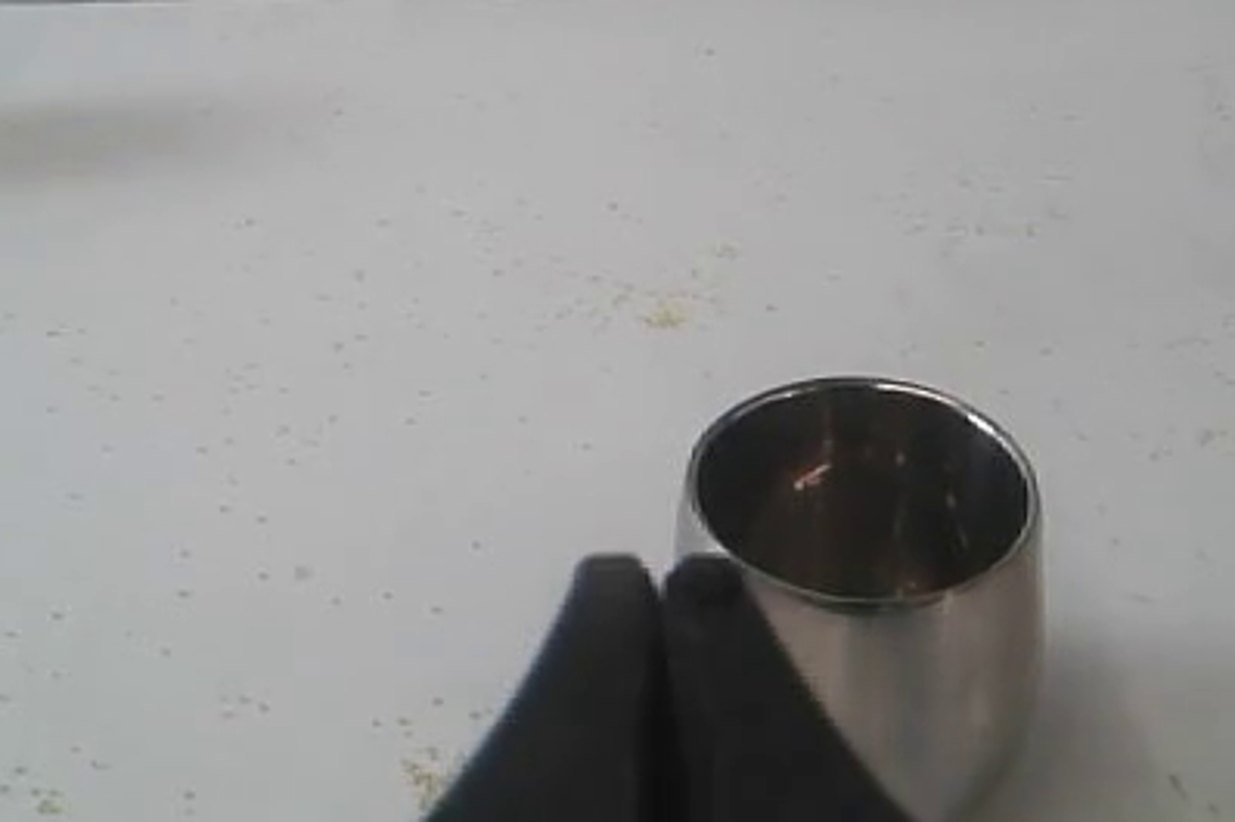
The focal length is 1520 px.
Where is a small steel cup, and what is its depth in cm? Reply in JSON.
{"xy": [873, 507], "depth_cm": 32.8}
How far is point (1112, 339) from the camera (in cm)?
45.4
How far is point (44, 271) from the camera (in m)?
0.51
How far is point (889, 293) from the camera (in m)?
0.48
